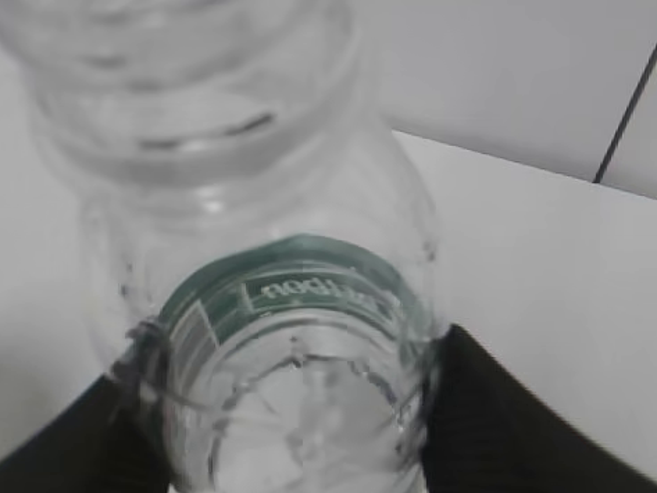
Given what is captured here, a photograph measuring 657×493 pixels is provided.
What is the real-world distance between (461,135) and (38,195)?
0.878 feet

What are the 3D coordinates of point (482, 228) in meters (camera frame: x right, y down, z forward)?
(0.088, -0.010, 0.392)

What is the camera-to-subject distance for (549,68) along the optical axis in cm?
37.4

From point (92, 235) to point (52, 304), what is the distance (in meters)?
0.044

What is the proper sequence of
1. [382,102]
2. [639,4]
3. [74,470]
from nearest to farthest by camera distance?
[74,470], [639,4], [382,102]

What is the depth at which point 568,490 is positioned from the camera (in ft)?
0.239

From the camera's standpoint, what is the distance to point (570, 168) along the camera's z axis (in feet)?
1.384

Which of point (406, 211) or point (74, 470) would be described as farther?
point (406, 211)

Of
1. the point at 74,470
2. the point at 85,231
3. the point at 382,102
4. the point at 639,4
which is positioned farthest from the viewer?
the point at 382,102

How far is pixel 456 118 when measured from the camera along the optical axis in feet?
1.400

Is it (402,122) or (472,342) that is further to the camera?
(402,122)

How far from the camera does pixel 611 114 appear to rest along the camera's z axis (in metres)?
0.381

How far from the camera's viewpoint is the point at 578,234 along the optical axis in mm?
389

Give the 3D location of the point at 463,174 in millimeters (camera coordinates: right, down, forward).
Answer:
(82, -44, 415)

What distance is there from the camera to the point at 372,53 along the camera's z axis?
16.14 inches

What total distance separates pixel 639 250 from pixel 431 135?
0.466 ft

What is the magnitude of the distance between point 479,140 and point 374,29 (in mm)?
98

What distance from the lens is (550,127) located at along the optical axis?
0.404m

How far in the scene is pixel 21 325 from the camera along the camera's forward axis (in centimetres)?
36.3

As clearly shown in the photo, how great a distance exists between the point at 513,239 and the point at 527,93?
0.275 ft

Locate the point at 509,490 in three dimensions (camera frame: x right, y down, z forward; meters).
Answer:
(0.021, 0.028, 0.080)

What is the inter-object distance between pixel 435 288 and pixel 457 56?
0.134m
